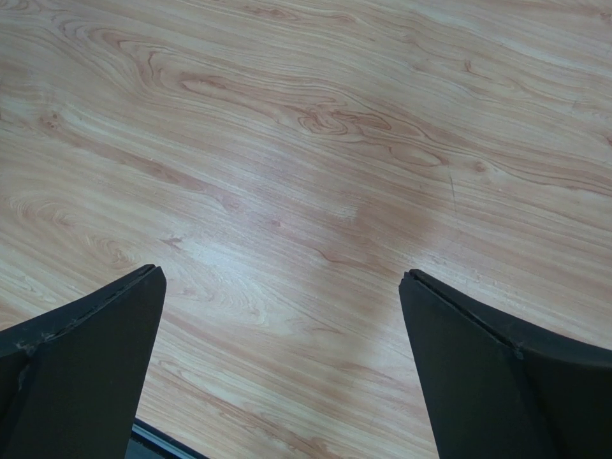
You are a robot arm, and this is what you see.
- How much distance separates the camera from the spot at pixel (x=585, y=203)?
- ~336 mm
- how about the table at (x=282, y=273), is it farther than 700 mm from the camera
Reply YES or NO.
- NO
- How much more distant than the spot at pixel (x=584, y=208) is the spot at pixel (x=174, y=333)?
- ~87 mm
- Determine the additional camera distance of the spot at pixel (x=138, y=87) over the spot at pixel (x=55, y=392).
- ~329 mm
